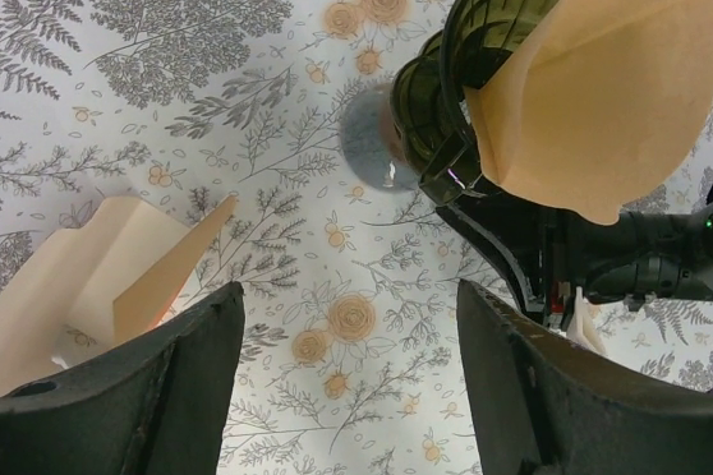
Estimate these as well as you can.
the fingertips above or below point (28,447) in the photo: Above.
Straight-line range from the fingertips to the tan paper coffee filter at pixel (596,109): 12 cm.
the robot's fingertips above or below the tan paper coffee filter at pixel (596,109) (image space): Below.
